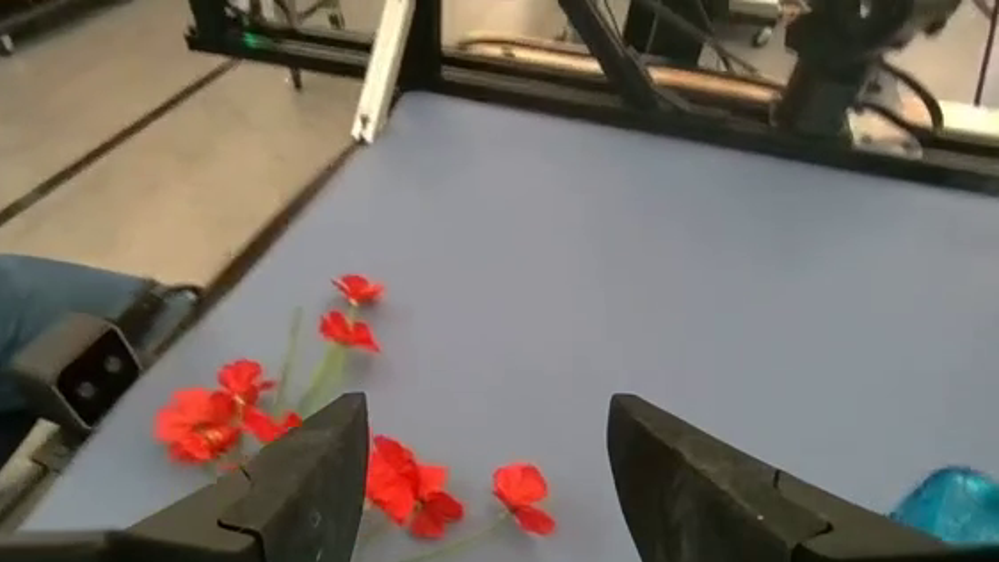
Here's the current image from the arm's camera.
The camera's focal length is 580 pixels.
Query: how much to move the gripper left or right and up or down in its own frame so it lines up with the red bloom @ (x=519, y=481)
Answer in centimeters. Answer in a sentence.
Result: Go 2.6cm right and 10.2cm down.
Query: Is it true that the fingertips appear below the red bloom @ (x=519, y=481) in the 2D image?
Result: No.
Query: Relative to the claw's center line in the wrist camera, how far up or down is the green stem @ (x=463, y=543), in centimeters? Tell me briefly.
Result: 12.8cm down.
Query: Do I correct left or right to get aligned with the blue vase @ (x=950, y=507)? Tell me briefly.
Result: Confirmed: right.
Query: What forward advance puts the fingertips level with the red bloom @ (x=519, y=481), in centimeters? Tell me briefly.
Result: 12.1cm in the pointing direction.
